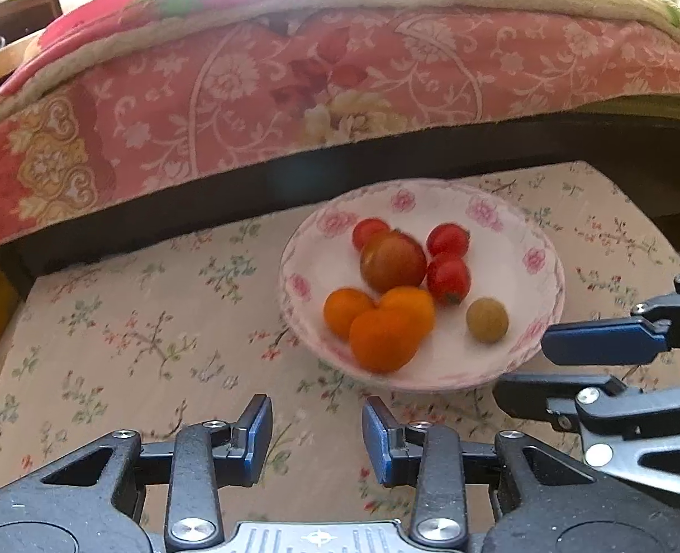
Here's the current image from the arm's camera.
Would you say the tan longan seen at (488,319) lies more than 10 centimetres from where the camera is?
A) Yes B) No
A
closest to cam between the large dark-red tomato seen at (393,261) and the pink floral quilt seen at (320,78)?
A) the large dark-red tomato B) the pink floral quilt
A
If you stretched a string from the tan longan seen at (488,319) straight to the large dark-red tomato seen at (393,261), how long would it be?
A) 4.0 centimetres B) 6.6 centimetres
B
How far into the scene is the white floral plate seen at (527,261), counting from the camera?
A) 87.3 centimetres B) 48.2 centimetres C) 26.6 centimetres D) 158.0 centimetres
C
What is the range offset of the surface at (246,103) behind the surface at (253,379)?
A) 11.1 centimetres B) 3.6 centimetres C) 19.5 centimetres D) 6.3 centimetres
D
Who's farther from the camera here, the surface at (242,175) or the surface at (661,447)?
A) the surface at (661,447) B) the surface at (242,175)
B
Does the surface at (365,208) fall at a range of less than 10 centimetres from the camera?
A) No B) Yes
A
